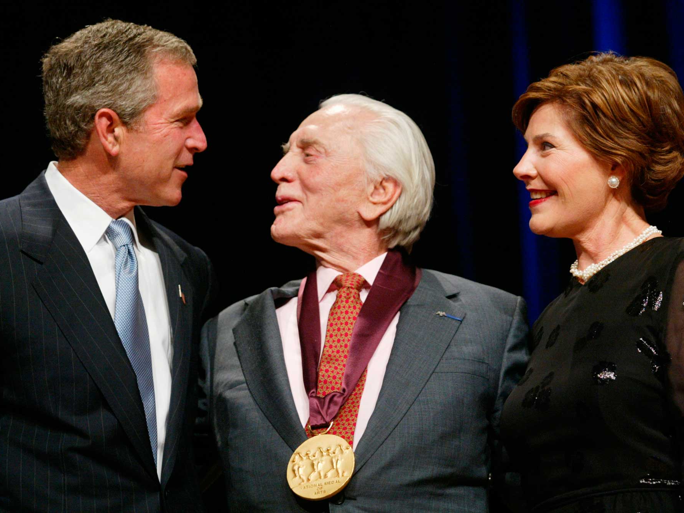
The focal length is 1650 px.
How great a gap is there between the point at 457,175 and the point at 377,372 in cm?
207

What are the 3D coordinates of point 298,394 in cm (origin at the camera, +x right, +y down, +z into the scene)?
(-13, 41, 487)

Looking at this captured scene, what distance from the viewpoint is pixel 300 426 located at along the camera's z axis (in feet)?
15.1

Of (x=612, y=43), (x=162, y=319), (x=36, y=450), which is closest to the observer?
(x=36, y=450)

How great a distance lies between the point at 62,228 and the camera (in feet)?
14.7

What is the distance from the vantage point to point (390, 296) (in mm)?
5073

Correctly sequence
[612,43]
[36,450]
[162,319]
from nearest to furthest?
[36,450]
[162,319]
[612,43]

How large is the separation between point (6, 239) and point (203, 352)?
1.13m

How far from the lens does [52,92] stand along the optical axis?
16.5 feet

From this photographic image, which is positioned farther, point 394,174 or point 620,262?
point 394,174

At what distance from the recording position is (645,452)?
12.5 feet

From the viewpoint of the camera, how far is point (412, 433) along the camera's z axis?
14.8ft

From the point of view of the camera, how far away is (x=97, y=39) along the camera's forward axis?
4952mm

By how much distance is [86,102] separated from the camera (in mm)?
4913

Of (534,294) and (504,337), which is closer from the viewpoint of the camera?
(504,337)

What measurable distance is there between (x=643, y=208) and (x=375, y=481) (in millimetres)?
1067

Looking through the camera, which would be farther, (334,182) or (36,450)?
(334,182)

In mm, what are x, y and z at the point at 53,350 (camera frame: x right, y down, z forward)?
(-739, 240, 4221)

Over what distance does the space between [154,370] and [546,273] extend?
89.0 inches

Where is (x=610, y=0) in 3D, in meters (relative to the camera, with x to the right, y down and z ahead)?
(0.97, -0.92, 5.94)

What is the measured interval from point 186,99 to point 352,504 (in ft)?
4.96

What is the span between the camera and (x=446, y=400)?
4.64m

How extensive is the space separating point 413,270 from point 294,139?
65cm
